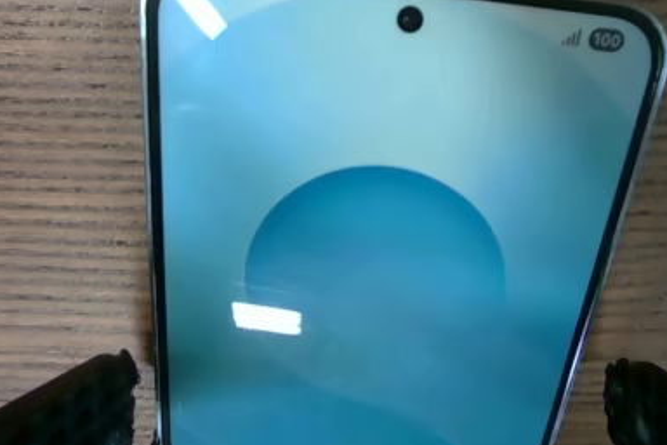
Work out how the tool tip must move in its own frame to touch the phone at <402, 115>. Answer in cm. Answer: Right by 0.4 cm, up by 4.6 cm, forward by 0.7 cm.
